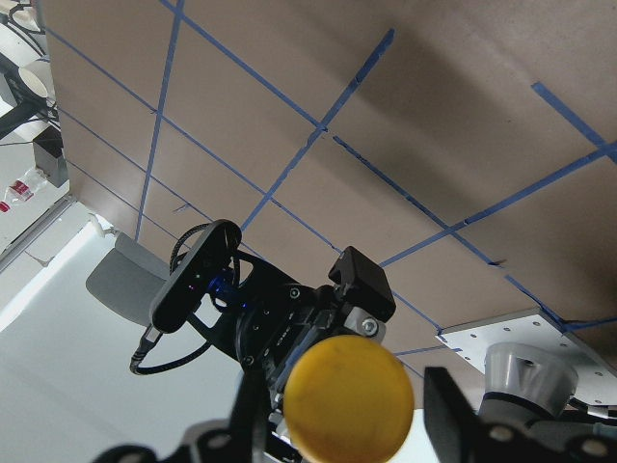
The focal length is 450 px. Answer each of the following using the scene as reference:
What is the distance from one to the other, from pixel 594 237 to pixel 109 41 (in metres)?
0.737

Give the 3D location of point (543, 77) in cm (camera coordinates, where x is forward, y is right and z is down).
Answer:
(42.3, 22.1, -14.8)

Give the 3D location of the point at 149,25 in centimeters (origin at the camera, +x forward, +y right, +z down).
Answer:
(62.5, -22.4, -29.1)

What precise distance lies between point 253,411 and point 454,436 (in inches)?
2.20

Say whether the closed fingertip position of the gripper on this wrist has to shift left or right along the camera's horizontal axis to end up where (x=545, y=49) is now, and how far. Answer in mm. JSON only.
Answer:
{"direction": "right", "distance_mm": 201}

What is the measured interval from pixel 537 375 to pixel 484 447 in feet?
2.423

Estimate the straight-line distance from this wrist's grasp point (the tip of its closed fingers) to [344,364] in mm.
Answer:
11

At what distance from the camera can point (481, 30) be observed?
0.418m

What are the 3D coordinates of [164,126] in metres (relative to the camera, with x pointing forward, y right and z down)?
(0.805, -0.261, -0.191)

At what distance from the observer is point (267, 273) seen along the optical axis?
1.122 feet

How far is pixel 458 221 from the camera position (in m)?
0.630

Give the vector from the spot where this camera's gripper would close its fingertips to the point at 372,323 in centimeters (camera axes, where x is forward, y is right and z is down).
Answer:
(12.7, 2.8, 0.0)

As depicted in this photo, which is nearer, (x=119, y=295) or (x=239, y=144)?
(x=239, y=144)

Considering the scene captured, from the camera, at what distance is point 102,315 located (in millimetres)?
1829

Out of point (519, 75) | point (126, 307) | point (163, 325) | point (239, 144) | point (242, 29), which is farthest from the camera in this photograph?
point (126, 307)

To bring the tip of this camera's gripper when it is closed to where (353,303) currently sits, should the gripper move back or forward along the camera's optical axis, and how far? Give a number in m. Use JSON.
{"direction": "forward", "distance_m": 0.139}

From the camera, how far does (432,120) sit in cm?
52.2

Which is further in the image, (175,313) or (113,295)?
(113,295)

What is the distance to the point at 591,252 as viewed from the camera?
21.87 inches

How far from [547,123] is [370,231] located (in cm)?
34.3

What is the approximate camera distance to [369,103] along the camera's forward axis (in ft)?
1.796

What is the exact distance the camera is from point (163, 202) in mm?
1047

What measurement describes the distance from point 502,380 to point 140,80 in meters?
0.788

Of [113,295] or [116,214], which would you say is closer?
[116,214]

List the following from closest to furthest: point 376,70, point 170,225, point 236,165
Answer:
point 376,70 → point 236,165 → point 170,225

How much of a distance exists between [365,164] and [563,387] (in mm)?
497

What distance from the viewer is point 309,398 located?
0.525 feet
